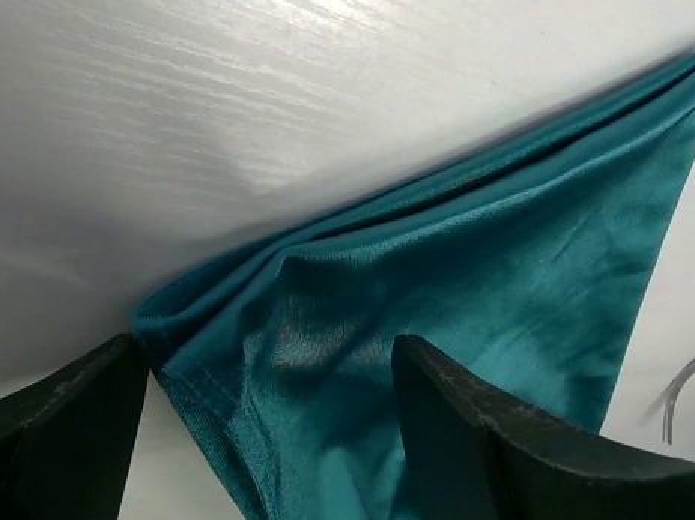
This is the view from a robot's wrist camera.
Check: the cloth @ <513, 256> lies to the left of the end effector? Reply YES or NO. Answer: NO
